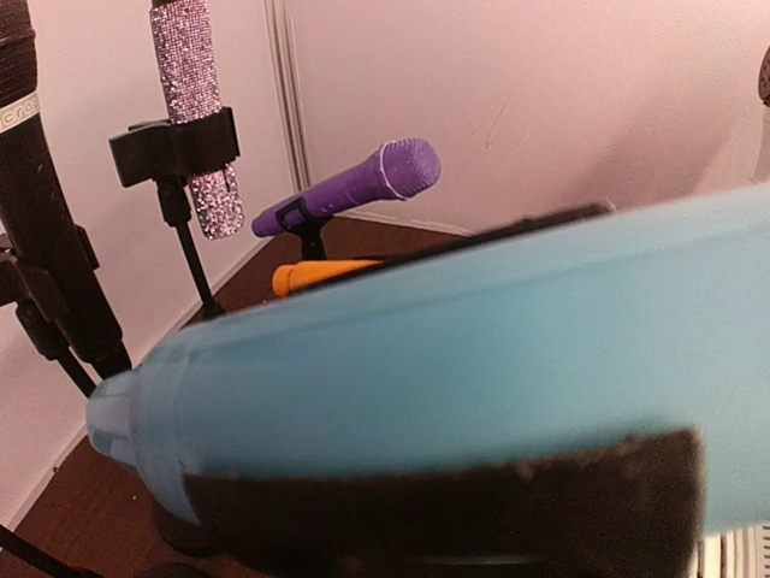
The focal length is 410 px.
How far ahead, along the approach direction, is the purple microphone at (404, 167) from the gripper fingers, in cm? The purple microphone at (404, 167): 24.2 cm.
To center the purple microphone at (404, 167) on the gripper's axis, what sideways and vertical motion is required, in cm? Shift 0.3 cm right and 5.7 cm up.
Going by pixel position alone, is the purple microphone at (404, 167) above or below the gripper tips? In the picture, the purple microphone at (404, 167) is above the gripper tips.
